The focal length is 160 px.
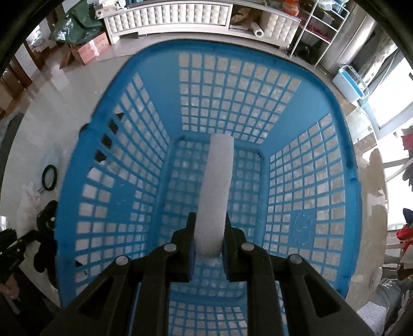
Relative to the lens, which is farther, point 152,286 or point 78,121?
point 78,121

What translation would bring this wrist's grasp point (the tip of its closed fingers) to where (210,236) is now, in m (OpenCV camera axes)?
(0.001, -0.002, -0.042)

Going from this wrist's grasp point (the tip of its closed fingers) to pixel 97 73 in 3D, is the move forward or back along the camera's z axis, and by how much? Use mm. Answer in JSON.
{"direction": "forward", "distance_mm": 104}

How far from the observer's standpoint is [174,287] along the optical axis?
0.137 meters

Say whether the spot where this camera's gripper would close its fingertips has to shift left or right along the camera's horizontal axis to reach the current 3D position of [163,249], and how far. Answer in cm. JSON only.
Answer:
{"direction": "left", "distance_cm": 2.4}

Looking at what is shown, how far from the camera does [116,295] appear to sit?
41mm

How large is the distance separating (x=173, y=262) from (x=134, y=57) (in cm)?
13.3

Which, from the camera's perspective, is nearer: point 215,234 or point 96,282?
point 96,282

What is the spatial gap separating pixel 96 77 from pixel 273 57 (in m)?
0.345

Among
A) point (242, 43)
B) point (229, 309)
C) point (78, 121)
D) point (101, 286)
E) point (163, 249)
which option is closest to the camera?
point (101, 286)

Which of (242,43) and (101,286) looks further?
(242,43)

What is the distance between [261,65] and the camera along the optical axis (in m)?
0.103

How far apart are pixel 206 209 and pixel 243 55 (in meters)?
0.121

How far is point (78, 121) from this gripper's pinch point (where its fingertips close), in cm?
26.1

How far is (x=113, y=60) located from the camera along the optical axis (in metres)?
0.252

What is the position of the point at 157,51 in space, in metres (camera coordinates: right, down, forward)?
(-0.038, -0.096, 0.089)

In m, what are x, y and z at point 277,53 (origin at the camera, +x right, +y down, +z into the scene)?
(0.591, -1.043, 0.935)

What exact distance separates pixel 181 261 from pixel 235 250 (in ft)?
0.093

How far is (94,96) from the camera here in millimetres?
210

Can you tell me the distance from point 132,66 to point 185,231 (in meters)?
0.119

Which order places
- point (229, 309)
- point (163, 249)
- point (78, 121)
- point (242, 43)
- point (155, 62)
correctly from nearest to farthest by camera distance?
point (163, 249)
point (155, 62)
point (229, 309)
point (78, 121)
point (242, 43)

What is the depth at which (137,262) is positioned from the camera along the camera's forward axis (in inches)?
2.62

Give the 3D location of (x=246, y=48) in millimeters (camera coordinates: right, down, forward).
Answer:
(31, -101, 91)

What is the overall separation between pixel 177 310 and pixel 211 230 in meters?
0.130

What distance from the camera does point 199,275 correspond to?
5.66 inches

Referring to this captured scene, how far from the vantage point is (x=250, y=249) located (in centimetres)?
7.1

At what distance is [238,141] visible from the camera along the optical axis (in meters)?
0.198
